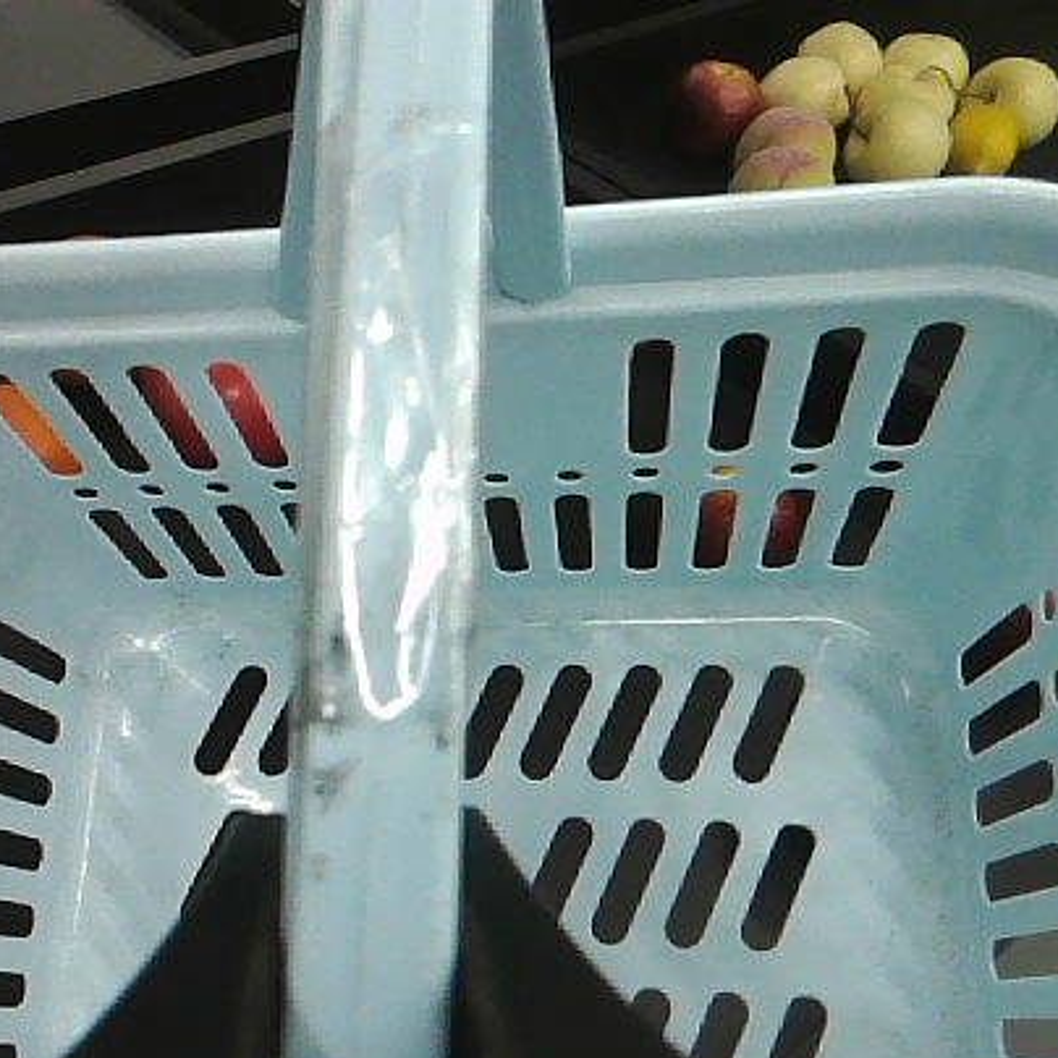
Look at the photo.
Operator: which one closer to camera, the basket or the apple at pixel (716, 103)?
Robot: basket
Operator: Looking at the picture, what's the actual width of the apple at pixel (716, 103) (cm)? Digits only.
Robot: 6.8
